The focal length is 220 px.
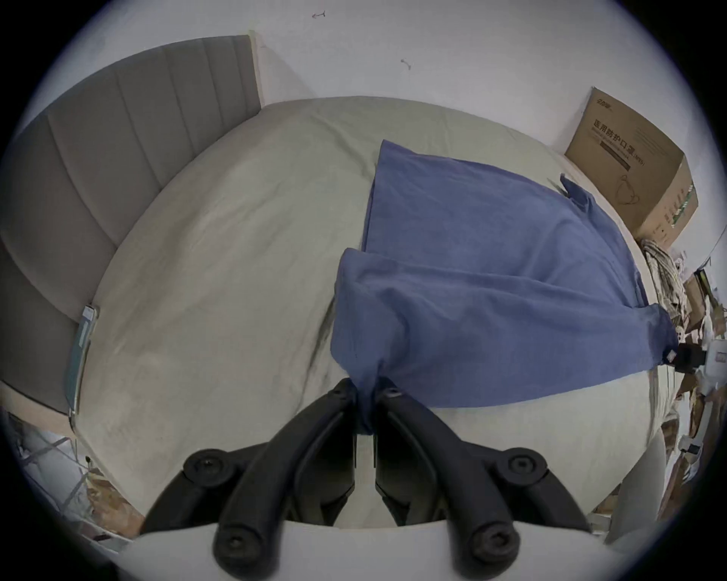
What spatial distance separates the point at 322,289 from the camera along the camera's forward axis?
0.17m

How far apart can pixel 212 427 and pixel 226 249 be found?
0.17 meters

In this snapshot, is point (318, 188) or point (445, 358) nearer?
point (445, 358)

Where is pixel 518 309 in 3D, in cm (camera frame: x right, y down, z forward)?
(14.6, 1.7, 17.1)

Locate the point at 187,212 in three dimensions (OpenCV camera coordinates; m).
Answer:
(-0.261, -0.118, 0.236)

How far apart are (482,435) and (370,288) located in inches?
5.79

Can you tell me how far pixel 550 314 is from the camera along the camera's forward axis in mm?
167

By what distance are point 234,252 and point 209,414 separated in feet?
0.51

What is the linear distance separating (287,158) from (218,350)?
1.013ft

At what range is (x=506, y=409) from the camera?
0.434 feet

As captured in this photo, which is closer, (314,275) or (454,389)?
(454,389)

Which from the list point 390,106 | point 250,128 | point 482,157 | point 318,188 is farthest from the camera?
point 390,106

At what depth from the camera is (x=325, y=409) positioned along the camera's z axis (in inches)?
3.09

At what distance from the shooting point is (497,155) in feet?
1.21

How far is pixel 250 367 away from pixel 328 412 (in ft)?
0.31

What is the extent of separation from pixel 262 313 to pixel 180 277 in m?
0.12

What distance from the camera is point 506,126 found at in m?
0.63

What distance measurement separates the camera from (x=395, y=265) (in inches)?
7.29

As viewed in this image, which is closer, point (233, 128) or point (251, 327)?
point (251, 327)

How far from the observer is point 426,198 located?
243mm

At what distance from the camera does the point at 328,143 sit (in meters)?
0.33

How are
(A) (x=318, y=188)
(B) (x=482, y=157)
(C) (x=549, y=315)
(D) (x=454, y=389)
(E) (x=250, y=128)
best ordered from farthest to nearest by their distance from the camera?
(E) (x=250, y=128), (B) (x=482, y=157), (A) (x=318, y=188), (C) (x=549, y=315), (D) (x=454, y=389)

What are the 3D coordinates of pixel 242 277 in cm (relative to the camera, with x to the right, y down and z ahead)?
(-11.2, -1.3, 17.8)
